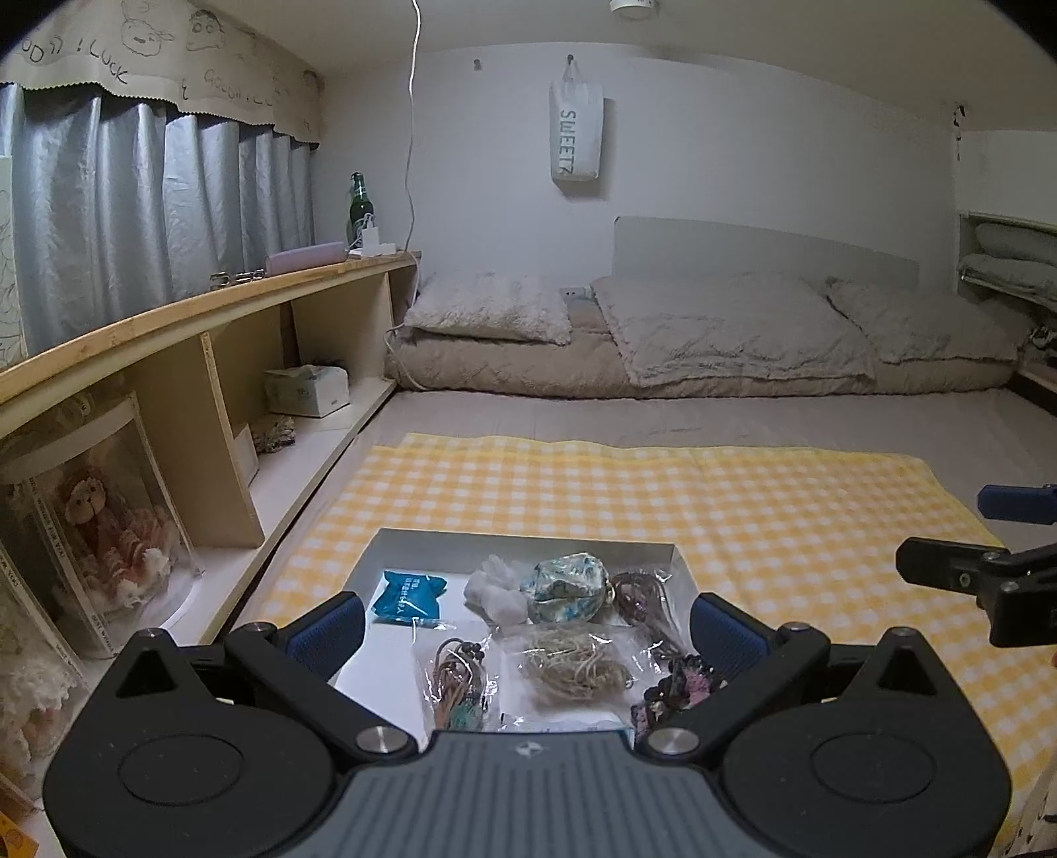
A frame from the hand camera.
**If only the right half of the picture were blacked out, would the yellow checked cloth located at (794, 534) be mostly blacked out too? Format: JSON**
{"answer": "yes"}

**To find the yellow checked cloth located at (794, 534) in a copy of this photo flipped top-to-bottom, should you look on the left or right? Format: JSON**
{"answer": "right"}

